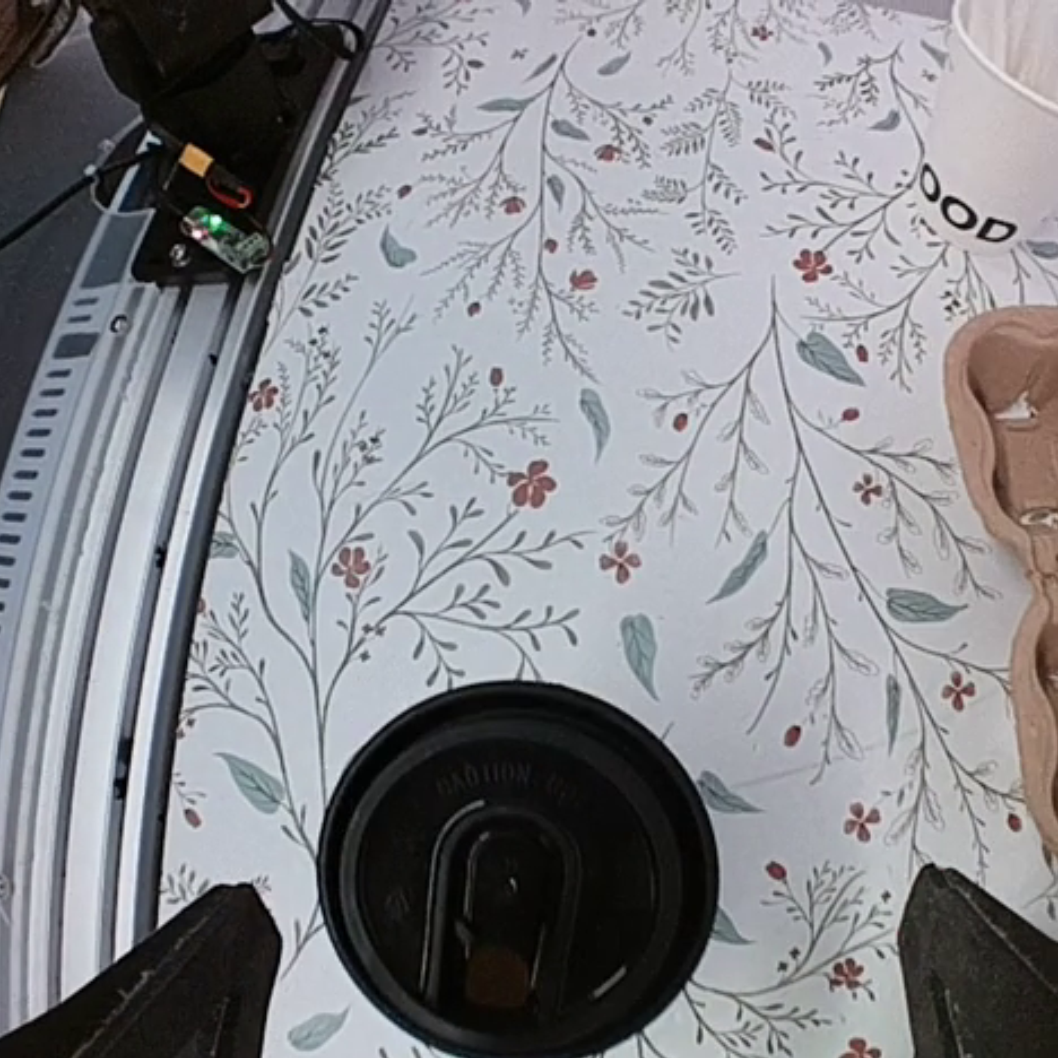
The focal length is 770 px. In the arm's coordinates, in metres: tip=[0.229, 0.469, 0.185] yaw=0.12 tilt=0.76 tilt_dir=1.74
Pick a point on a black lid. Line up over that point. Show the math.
Black lid: pixel (521, 882)
Going straight down, the gripper lands at: (594, 882)
Error right in the image ≈ -0.015 m
Error up in the image ≈ 0.001 m
Image right, in the arm's axes = (cos(yaw), sin(yaw)) = (cos(0.12), sin(0.12)) = (0.993, 0.120)
Image up, in the arm's axes = (-sin(yaw), cos(yaw)) = (-0.120, 0.993)
Move = error right × image right + error up × image up = -0.015 × (0.993, 0.120) + 0.001 × (-0.120, 0.993) = (-0.015, -0.001) m
New position = tip + move = (0.229, 0.469) + (-0.015, -0.001) = (0.214, 0.468) m
Length of the move = √((-0.015)² + (-0.001)²) = 0.015 m
Lined up before the move (within 0.02 m)? 0.015 < 0.02, so yes
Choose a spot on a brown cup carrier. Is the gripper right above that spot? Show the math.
Brown cup carrier: pixel (1054, 401)
Going straight down, the gripper lands at: (594, 882)
Error right in the image ≈ 0.205 m
Error up in the image ≈ 0.165 m
Image right, in the arm's axes = (cos(yaw), sin(yaw)) = (cos(0.12), sin(0.12)) = (0.993, 0.120)
Image up, in the arm's axes = (-sin(yaw), cos(yaw)) = (-0.120, 0.993)
Move = error right × image right + error up × image up = 0.205 × (0.993, 0.120) + 0.165 × (-0.120, 0.993) = (0.184, 0.188) m
New position = tip + move = (0.229, 0.469) + (0.184, 0.188) = (0.413, 0.657) m
Length of the move = √(0.184² + 0.188²) = 0.263 m
Lined up (within 0.02 m)? 0.263 ≥ 0.02, so no
